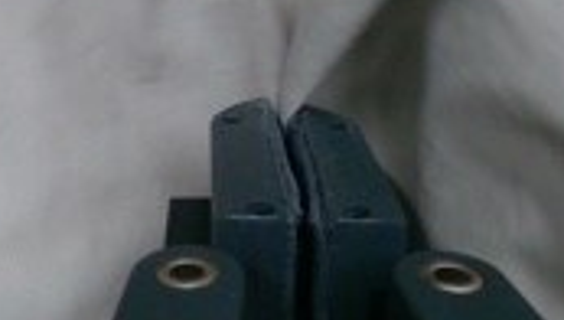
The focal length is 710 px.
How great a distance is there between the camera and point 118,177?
0.141 metres

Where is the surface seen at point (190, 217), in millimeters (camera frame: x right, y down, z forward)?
(-12, 7, 92)

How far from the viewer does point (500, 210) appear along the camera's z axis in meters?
0.148

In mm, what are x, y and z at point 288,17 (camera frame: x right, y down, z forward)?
(1, -29, 146)

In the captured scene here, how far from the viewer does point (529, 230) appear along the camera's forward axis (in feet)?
0.484

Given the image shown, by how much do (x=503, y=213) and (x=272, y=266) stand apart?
0.265 feet

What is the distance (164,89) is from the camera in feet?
0.471

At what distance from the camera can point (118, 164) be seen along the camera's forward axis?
0.141 m

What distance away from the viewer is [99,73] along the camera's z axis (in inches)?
5.60

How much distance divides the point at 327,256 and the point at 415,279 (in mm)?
11

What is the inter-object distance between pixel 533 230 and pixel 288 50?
6.1 cm

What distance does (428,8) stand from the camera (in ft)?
0.496

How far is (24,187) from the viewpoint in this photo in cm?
13.8

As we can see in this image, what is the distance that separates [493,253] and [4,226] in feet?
0.323

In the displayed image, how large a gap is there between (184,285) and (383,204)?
26mm

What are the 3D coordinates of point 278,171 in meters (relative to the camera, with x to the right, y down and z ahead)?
(-0.001, 0.001, 0.091)

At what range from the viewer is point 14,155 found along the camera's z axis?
13.8cm
